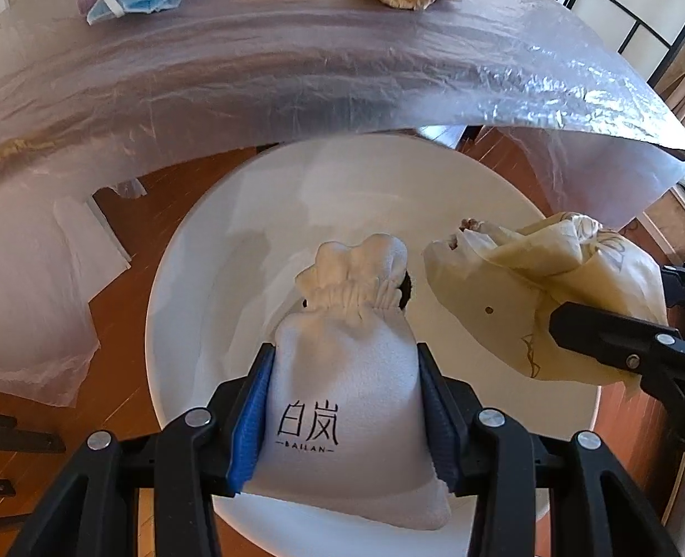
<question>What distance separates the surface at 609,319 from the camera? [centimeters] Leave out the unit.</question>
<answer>9.0</answer>
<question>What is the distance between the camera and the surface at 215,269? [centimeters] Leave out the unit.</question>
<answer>19.7</answer>
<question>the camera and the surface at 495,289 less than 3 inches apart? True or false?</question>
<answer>false</answer>
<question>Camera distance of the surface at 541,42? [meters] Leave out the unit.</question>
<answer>0.148</answer>
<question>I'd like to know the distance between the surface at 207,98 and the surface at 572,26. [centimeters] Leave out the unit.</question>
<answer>38.2</answer>
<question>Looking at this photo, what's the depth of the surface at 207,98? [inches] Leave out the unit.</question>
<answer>3.1</answer>
